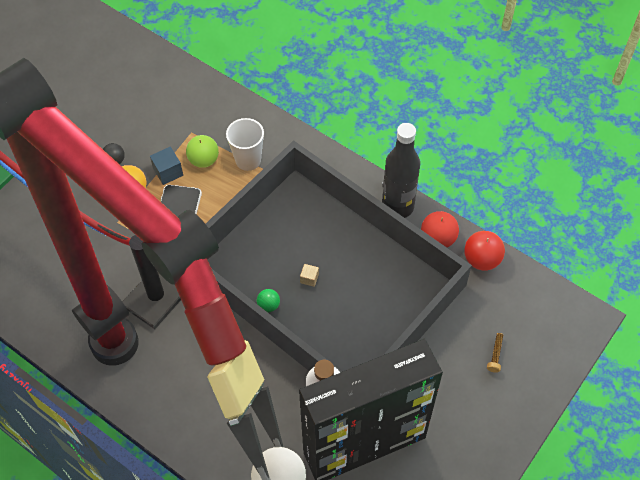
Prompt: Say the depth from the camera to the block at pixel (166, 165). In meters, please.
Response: 1.81 meters

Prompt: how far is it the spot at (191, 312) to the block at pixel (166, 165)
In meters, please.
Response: 0.71 meters

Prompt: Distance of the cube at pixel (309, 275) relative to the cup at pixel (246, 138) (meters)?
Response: 0.31 meters

